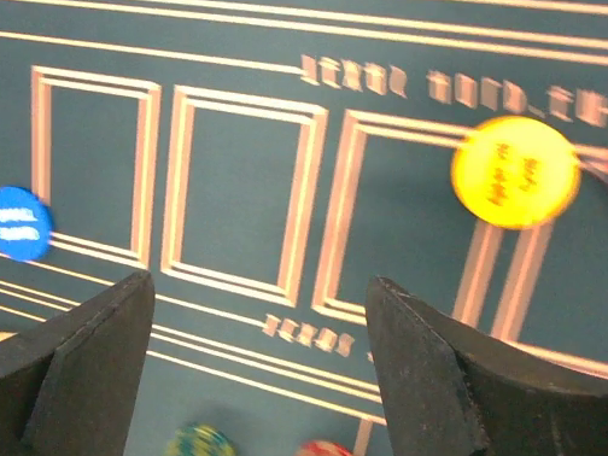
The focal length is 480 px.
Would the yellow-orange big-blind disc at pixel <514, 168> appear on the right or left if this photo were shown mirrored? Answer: Left
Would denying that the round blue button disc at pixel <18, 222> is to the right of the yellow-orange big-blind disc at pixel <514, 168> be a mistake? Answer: No
